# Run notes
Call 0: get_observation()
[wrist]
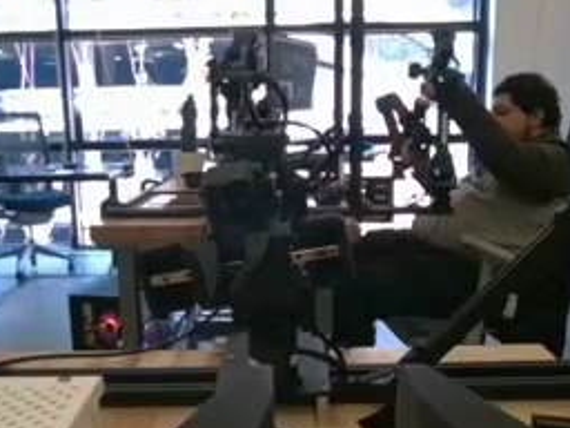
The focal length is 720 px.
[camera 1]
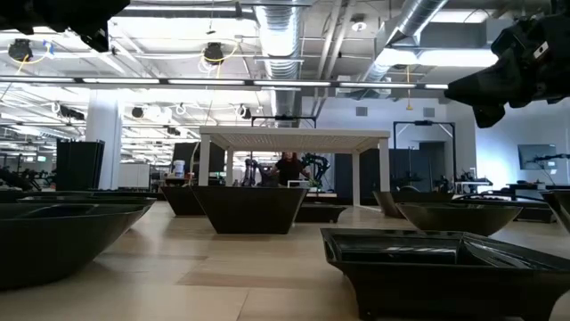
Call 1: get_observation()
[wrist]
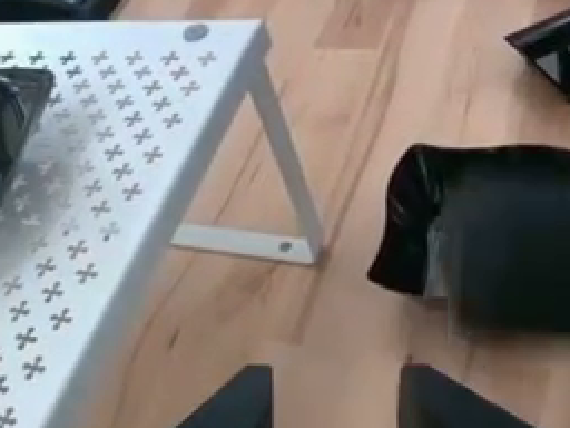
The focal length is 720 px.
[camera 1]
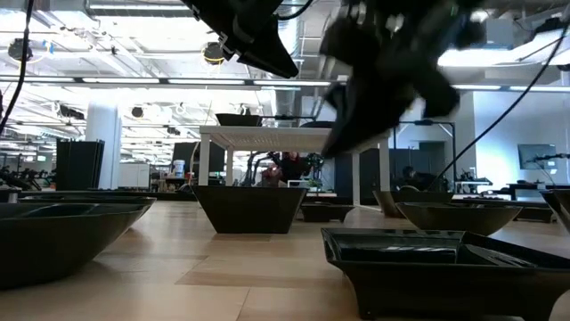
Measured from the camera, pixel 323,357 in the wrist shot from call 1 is 33.0 centimeters away.
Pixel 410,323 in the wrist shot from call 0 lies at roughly 254.2 centimeters from the camera.
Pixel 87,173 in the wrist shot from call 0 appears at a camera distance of 458.0 centimeters.
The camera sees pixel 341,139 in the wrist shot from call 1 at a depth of 42.2 centimeters.
